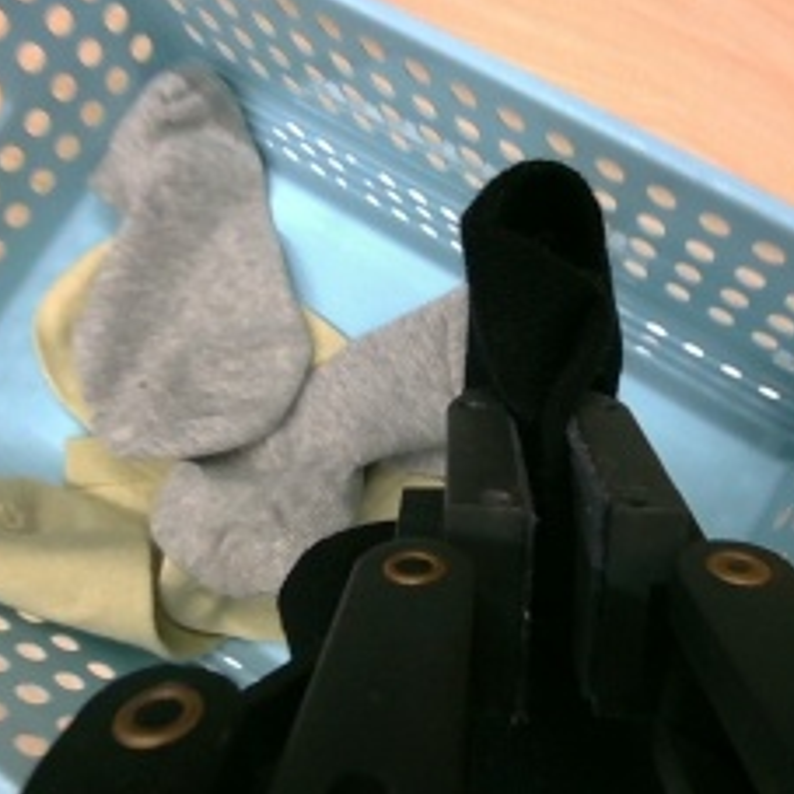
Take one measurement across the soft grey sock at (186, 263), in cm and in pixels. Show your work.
Actual size ≈ 6.1 cm
Opposite edges: (91, 290), (273, 239)
Size in the image = √((273 − 91)² + (290 − 239)²) = 189 px
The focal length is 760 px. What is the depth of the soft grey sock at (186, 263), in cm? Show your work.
Distance from the camera = focal length × actual size ÷ size in the image = 760 × 6.1 ÷ 189 = 24.5 cm
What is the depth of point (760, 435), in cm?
24.5
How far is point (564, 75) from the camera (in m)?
0.279
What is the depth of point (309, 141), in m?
0.276
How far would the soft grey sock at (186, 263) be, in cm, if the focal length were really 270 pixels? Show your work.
Distance from the camera = focal length × actual size ÷ size in the image = 270 × 6.1 ÷ 189 = 8.7 cm
